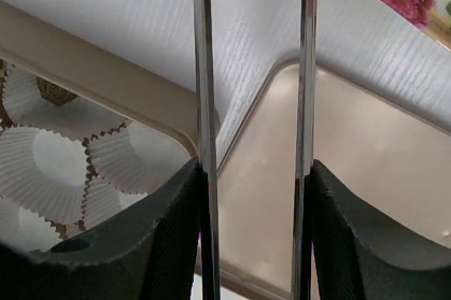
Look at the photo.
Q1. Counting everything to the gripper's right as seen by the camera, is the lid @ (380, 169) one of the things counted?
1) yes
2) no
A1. 1)

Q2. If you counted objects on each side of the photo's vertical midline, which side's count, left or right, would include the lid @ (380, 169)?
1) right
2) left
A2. 1)

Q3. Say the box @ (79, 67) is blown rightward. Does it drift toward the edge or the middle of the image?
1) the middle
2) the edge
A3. 1)

